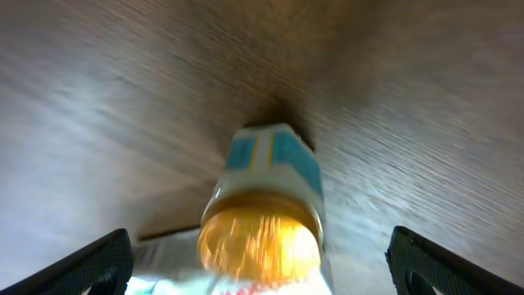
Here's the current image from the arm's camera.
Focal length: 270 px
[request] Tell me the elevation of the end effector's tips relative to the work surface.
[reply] 41 mm.
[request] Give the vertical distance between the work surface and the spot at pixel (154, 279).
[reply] 29 mm.
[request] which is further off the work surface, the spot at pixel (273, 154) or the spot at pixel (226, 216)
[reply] The spot at pixel (226, 216).
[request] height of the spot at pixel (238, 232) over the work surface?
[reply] 53 mm.
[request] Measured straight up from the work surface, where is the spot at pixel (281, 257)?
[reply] 54 mm.
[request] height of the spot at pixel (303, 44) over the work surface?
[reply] 0 mm.
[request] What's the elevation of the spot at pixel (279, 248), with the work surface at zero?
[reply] 54 mm.
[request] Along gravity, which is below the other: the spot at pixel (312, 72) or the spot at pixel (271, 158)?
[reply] The spot at pixel (312, 72).
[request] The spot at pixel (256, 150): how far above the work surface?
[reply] 24 mm.
